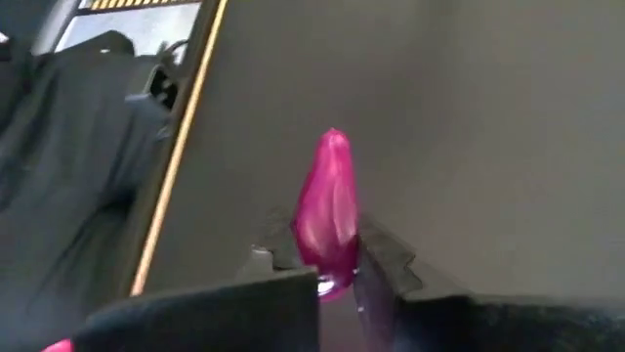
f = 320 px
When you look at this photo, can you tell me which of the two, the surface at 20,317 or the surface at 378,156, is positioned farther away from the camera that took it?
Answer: surface at 20,317
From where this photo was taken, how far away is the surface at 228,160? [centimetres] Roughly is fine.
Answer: 34
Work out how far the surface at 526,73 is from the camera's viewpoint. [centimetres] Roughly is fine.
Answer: 30
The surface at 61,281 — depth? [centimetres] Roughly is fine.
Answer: 35
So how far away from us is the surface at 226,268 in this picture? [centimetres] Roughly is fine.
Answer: 28
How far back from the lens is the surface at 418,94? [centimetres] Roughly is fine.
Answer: 32
